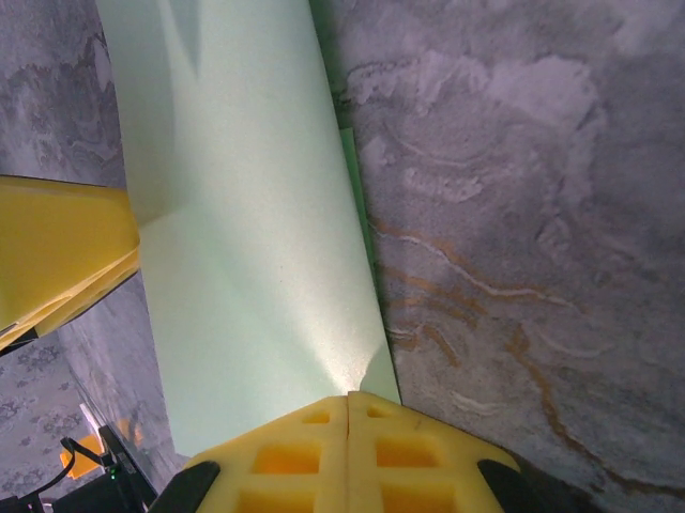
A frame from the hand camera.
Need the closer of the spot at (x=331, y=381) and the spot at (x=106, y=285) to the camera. the spot at (x=331, y=381)
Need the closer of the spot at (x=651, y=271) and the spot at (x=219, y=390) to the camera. the spot at (x=651, y=271)
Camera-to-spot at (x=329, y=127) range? about 2.9 in
